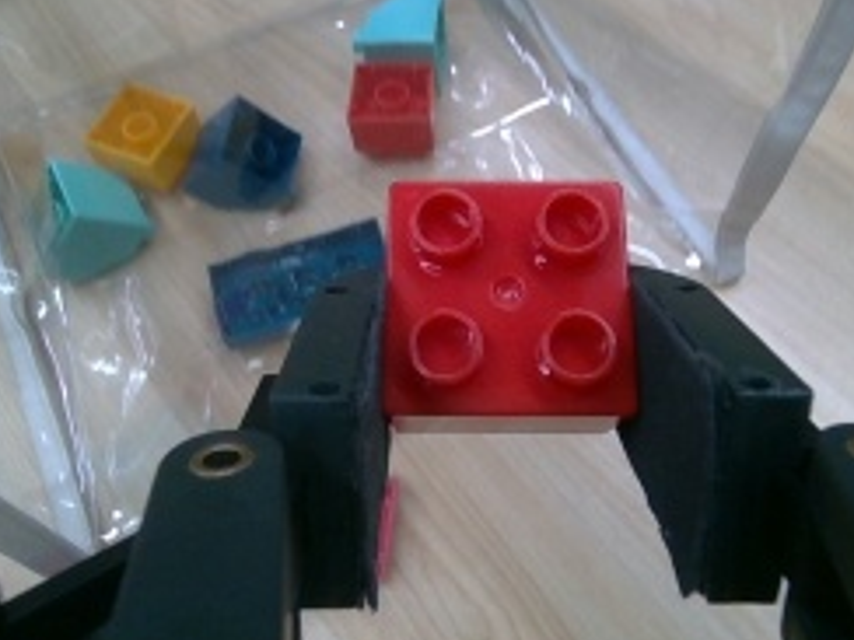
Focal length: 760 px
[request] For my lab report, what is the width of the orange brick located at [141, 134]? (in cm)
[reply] about 3.7 cm
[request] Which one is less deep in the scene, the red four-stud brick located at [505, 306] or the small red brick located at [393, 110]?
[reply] the red four-stud brick
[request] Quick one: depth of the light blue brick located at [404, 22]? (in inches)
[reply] about 11.7 in
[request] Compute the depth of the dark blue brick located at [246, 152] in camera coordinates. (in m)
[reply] about 0.286 m
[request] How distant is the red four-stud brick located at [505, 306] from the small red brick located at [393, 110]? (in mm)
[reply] about 203 mm
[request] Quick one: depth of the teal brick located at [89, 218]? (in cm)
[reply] about 26.7 cm
